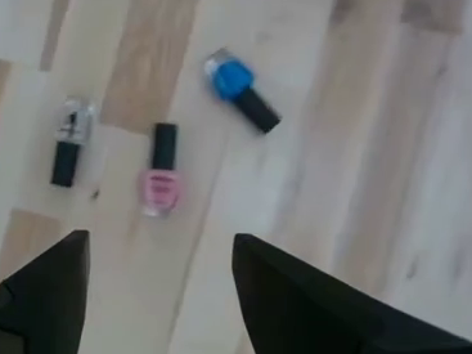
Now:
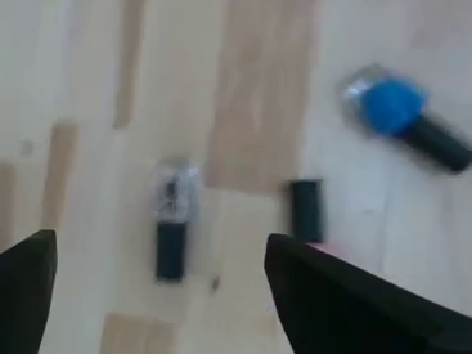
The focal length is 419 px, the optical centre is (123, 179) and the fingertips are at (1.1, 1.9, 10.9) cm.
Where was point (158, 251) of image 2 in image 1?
[55, 163]
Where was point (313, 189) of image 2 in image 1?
[173, 131]
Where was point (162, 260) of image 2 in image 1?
[57, 171]
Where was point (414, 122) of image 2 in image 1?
[242, 94]
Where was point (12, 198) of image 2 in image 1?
out of view
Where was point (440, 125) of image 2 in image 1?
[260, 99]
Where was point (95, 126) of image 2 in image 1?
[24, 66]
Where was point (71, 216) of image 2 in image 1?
out of view
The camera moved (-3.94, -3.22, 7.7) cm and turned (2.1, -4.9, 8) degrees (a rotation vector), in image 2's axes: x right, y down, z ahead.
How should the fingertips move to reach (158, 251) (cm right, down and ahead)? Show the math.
In image 1: (55, 163)
Lens distortion: small
Corrected for the turn = (55, 163) rotated by (-2.1, 4.9, -8) degrees = (91, 185)
Disparity in x = 91 - 158 = -67 px
Pixels from centre = 91 - 123 = -32 px
Depth = (focal length * move right - pixels from centre * move ahead) / disparity = (419 * (-3.94) - (-32) * 7.7) / (-67) = (-1650.86 - (-246.4)) / (-67) = -1404.46 / (-67) = 21.0 cm
Right of the camera = (x - centre x) * depth / focal length = (158 - 123) * 21.0 / 419 = 1.8 cm
Down from the camera = (y - centre y) * depth / focal length = (251 - 179) * 21.0 / 419 = 3.6 cm
Offset = (right, down, depth) - fingertips = (1.8, 3.6, 21.0) - (1.1, 1.9, 10.9) = (0.7, 1.7, 10.1) cm
Would closing now pinch that exact spot? no
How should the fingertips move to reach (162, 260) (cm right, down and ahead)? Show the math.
In image 1: (57, 171)
Lens distortion: small
Corrected for the turn = (57, 171) rotated by (-2.1, 4.9, -8) degrees = (94, 193)
Disparity in x = 94 - 162 = -68 px
Pixels from centre = 94 - 123 = -29 px
Depth = (focal length * move right - pixels from centre * move ahead) / disparity = (419 * (-3.94) - (-29) * 7.7) / (-68) = (-1650.86 - (-223.3)) / (-68) = -1427.56 / (-68) = 21.0 cm
Right of the camera = (x - centre x) * depth / focal length = (162 - 123) * 21.0 / 419 = 2.0 cm
Down from the camera = (y - centre y) * depth / focal length = (260 - 179) * 21.0 / 419 = 4.1 cm
Offset = (right, down, depth) - fingertips = (2.0, 4.1, 21.0) - (1.1, 1.9, 10.9) = (0.9, 2.2, 10.1) cm
Would closing now pinch that exact spot? no
